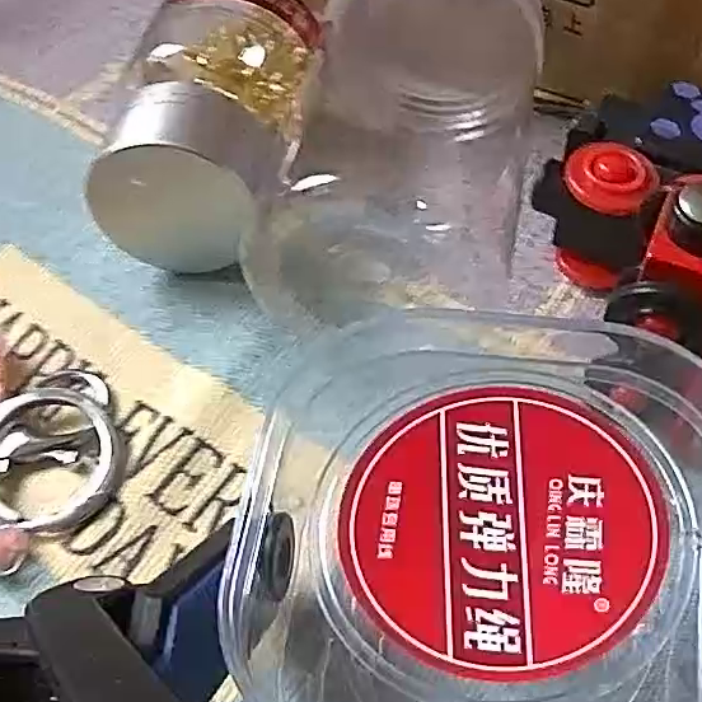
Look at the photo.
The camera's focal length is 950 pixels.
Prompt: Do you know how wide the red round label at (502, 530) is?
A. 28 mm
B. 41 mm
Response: B

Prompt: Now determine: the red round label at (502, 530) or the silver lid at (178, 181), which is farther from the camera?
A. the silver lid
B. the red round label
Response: A

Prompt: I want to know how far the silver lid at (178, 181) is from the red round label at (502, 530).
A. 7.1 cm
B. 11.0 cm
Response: B

